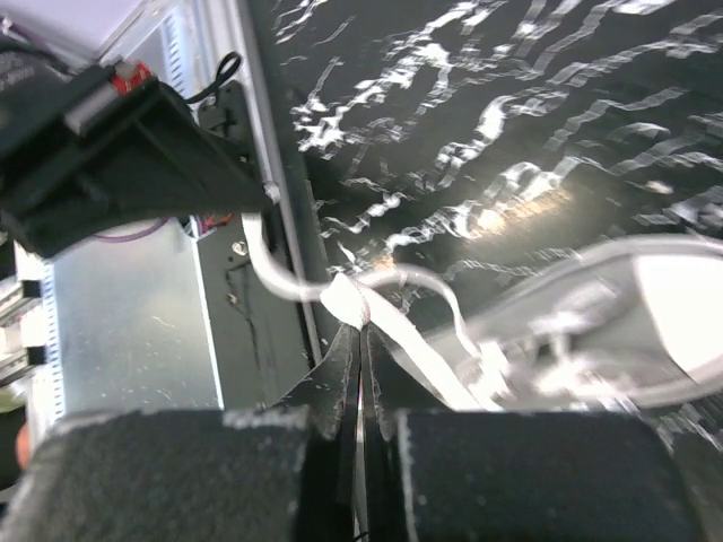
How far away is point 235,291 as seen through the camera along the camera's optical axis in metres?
0.457

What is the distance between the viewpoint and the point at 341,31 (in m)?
0.410

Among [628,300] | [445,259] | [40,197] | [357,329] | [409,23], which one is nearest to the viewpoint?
[357,329]

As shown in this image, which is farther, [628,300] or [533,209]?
[533,209]

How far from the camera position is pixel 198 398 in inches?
18.93

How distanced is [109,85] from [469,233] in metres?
0.244

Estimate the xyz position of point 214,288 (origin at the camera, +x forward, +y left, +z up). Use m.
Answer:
(0.474, 0.163, -0.014)

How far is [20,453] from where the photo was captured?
28.60 inches

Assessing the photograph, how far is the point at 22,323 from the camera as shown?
726 mm

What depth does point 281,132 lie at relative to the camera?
443mm

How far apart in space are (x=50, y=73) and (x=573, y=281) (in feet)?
0.986

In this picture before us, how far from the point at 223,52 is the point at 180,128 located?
0.317 m

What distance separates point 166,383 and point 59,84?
1.273ft

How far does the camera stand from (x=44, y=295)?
68.7 centimetres

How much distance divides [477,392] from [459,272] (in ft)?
0.360

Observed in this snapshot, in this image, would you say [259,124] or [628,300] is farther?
[259,124]

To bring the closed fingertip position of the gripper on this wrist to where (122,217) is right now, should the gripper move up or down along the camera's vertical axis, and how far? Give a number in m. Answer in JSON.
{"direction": "up", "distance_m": 0.049}

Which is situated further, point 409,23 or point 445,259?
point 409,23

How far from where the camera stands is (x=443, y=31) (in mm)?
355

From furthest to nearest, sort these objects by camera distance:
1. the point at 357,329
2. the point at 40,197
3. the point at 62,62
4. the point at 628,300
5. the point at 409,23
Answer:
the point at 62,62 → the point at 409,23 → the point at 628,300 → the point at 40,197 → the point at 357,329

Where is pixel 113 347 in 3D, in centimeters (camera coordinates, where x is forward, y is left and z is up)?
(57.6, 33.1, -9.4)

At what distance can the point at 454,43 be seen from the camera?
0.349 metres

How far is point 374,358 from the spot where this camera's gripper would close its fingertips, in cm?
4.1

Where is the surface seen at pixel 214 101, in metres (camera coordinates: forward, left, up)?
(0.485, 0.167, 0.193)

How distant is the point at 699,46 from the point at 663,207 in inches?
3.86

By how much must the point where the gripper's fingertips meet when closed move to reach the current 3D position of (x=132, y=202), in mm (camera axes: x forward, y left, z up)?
(70, 114, 56)

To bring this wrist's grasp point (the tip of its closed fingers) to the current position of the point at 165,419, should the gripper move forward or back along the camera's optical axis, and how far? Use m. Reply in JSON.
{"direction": "back", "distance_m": 0.115}
